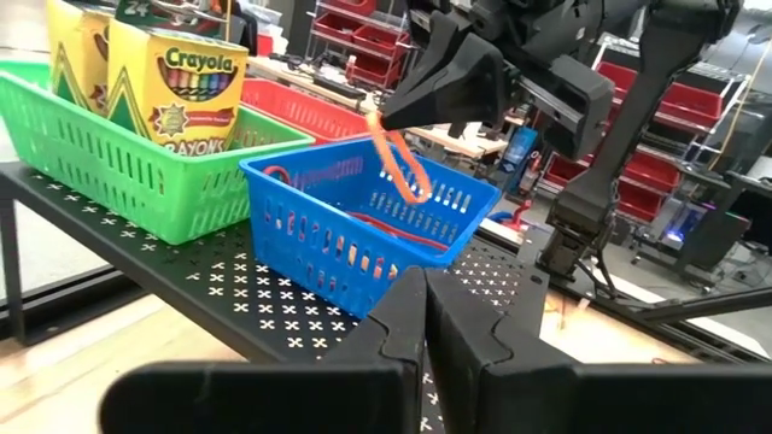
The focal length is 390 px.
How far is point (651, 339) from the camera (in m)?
0.561
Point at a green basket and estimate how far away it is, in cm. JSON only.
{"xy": [177, 193], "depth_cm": 18.4}
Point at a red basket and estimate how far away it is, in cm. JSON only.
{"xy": [306, 113], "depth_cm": 39.0}
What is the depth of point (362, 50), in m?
4.497
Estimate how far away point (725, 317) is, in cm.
273.6
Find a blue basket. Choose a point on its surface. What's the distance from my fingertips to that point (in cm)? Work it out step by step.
Where the fingertips would meet: at (425, 288), depth ~ 11.0 cm
Blue basket: at (317, 245), depth ~ 18.7 cm
Ahead = object depth - fingertip depth = 18.7 - 11.0 = 7.7 cm
Right of the fingertips ~ -4.4 cm
Down from the fingertips ~ -0.7 cm
Straight-line distance = sqrt(ahead**2 + right**2 + down**2) = sqrt(7.7**2 + (-4.4)**2 + (-0.7)**2) = 8.9 cm
